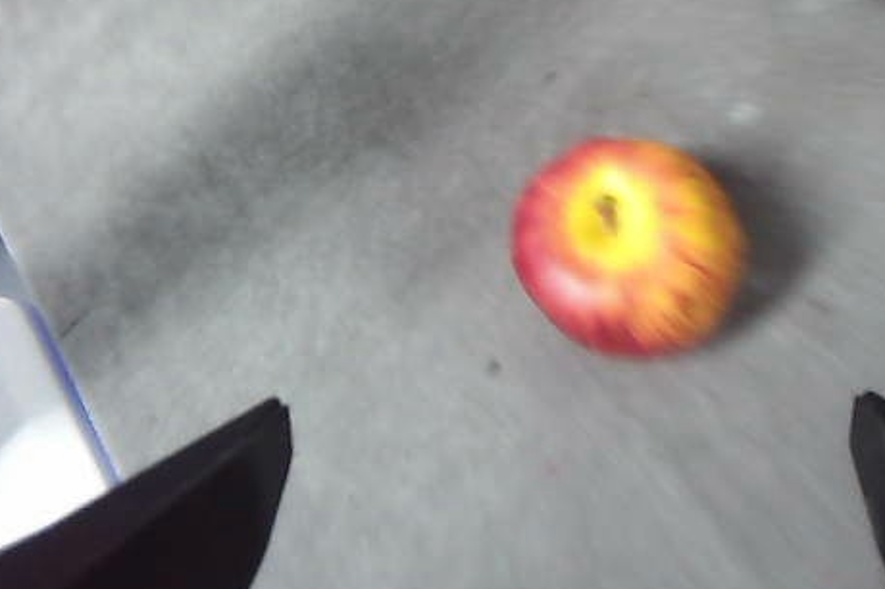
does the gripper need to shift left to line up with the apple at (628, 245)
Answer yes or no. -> no
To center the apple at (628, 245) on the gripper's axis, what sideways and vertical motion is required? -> 0.6 in to the right, 1.2 in down
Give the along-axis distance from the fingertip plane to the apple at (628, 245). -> 5.4 in
